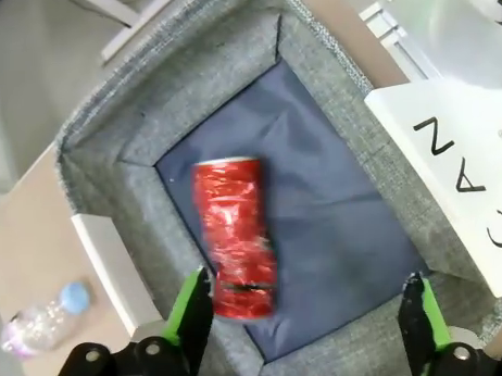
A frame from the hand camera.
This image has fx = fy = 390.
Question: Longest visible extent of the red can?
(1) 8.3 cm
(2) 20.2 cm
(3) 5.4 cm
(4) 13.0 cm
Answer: 4

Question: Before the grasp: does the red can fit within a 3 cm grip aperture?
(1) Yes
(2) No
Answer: 2

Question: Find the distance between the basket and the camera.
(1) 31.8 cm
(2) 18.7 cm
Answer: 1

